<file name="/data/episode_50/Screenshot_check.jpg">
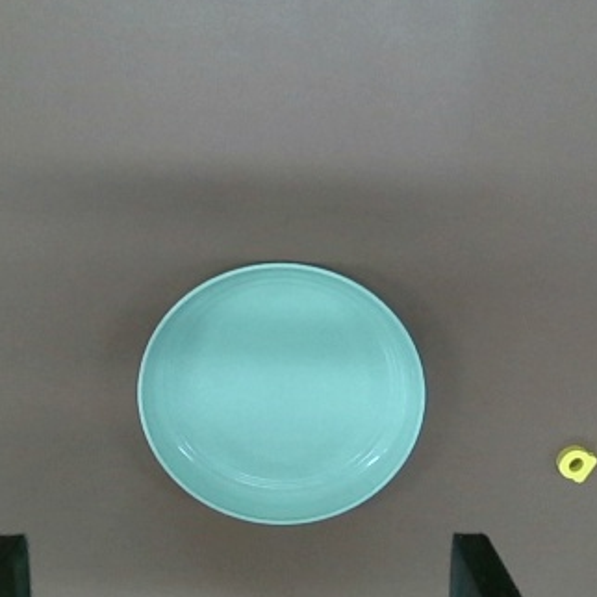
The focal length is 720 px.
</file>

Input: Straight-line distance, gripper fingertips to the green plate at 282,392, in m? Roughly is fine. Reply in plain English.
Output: Something like 0.36m.
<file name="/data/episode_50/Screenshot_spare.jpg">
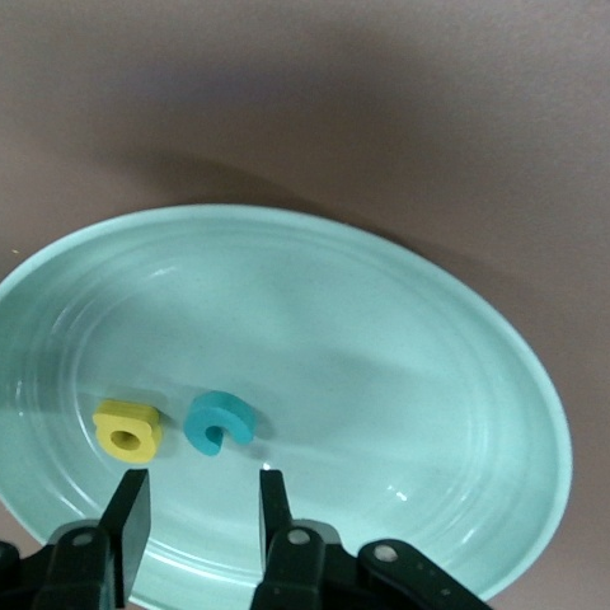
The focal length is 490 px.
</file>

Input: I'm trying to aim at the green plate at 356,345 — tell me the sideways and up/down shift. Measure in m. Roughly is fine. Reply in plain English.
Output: Just 0.05m to the right and 0.05m up.
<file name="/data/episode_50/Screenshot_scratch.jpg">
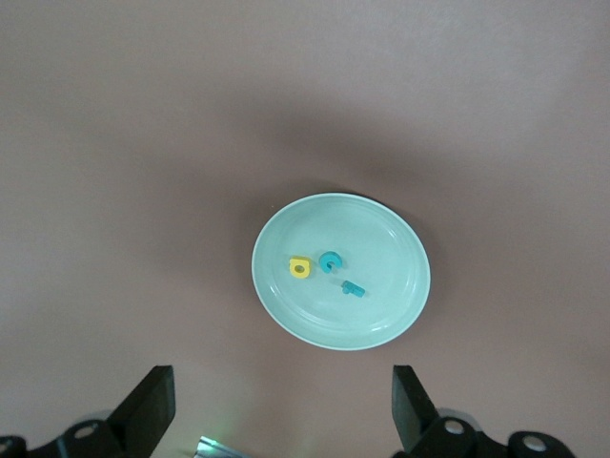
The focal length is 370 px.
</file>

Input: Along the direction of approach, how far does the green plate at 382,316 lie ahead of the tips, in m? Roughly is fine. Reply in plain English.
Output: Close to 0.27m.
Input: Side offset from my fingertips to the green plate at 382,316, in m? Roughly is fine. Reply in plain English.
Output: 0.10m to the right, approximately.
